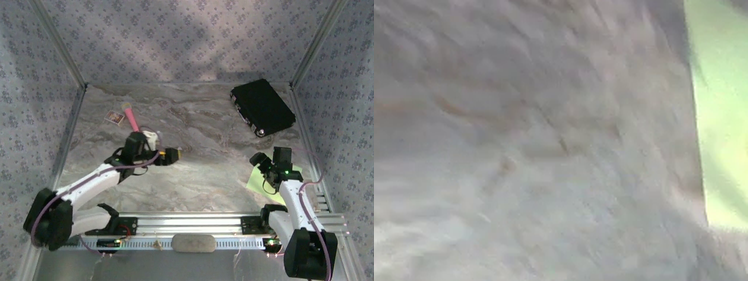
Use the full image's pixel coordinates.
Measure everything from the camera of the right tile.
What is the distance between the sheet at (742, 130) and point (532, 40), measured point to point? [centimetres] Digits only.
24.4
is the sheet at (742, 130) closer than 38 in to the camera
yep
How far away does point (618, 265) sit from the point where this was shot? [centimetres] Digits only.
33.2
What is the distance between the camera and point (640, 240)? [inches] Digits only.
13.9
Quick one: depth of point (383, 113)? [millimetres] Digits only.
230
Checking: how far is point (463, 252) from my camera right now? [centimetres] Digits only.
24.9
